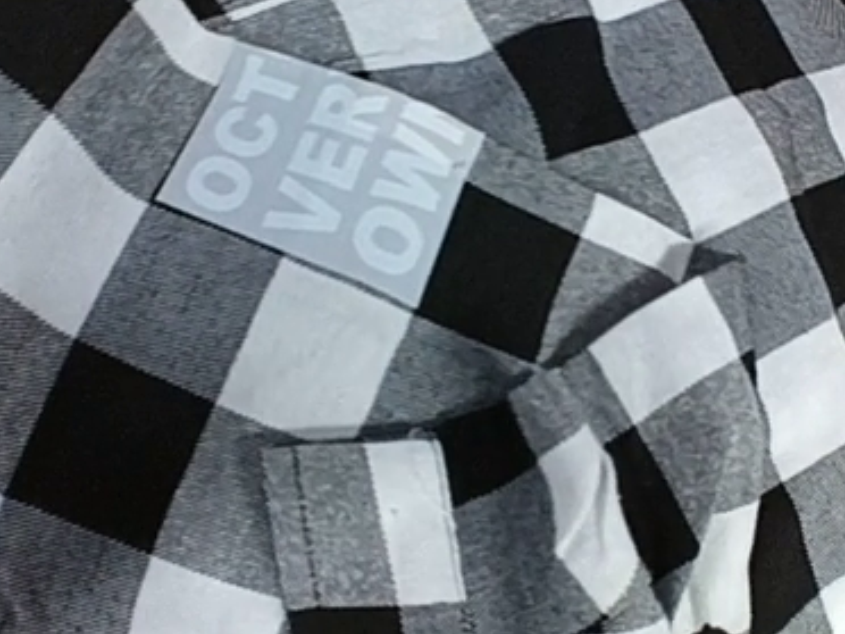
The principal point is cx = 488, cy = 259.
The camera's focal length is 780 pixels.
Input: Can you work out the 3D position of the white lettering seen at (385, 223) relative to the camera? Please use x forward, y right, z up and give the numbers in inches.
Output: (7.5, -1.0, 0.3)
